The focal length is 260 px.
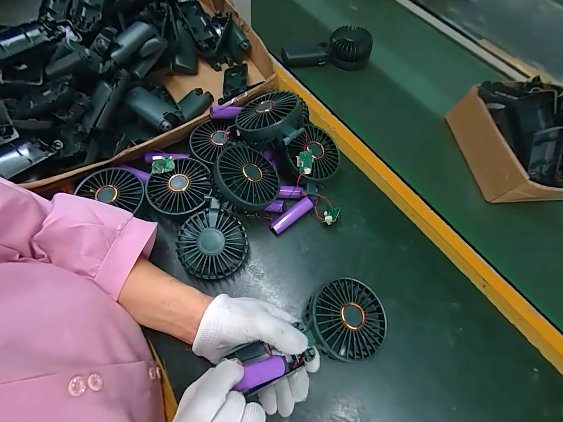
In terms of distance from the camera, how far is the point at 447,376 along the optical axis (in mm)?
305

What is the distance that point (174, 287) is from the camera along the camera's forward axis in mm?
280

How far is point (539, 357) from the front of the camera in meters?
0.314

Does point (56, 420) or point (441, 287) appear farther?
point (441, 287)

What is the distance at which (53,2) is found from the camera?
16.32 inches

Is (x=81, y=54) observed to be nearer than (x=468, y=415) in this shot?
No

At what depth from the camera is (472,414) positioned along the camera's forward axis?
29.0 cm

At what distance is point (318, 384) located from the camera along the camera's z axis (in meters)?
0.296

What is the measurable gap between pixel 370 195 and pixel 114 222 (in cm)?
34.5

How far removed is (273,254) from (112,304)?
0.634 ft

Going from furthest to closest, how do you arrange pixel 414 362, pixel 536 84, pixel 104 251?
pixel 536 84 > pixel 414 362 > pixel 104 251

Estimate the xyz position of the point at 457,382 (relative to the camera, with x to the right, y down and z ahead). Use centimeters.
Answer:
(20.5, 19.9, 30.3)

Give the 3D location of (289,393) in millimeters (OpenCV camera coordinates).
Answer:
(8, 181, 257)

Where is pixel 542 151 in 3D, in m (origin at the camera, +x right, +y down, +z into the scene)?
(0.372, -0.085, 0.371)

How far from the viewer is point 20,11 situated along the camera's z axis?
1.979ft

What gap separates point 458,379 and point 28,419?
39.5 centimetres

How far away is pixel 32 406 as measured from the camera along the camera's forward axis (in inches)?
6.37

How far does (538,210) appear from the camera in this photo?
43.5cm

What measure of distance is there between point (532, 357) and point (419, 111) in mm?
413

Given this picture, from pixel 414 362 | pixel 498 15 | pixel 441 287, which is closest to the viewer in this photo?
pixel 414 362

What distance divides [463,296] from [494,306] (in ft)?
0.136

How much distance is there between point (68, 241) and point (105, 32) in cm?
29.1

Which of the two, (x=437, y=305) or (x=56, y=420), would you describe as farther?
(x=437, y=305)
